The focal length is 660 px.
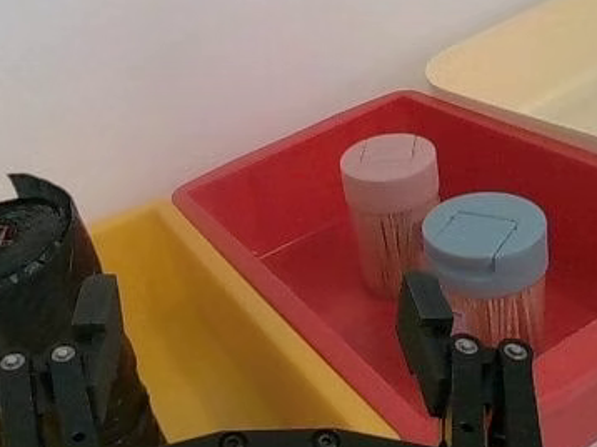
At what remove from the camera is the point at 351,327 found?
365 millimetres

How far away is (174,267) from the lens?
0.390 m

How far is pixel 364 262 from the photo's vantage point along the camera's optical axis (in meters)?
0.373

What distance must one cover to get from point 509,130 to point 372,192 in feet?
0.330

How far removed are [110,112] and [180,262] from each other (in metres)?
0.123

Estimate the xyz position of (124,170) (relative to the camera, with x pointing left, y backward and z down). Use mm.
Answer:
(119, -442, -36)

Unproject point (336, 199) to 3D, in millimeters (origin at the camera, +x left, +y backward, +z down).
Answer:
(-25, -451, -16)

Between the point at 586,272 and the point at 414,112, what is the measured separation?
6.06 inches

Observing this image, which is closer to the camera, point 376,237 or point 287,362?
point 287,362

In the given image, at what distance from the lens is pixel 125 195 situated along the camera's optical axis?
1.471 feet

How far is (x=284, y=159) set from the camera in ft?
1.389

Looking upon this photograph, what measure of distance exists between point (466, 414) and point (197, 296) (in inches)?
9.58

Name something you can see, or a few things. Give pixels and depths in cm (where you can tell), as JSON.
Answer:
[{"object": "pink-capped jar", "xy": [387, 175], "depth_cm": 32.5}, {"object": "garbage bag", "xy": [20, 271]}, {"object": "blue-capped jar", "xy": [482, 249], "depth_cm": 26.3}]

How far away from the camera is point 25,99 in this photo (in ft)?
1.289

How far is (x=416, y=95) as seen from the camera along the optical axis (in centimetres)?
44.8

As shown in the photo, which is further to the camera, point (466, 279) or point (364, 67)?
point (364, 67)

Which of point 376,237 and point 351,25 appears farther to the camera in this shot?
point 351,25

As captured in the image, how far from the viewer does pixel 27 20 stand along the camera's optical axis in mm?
379
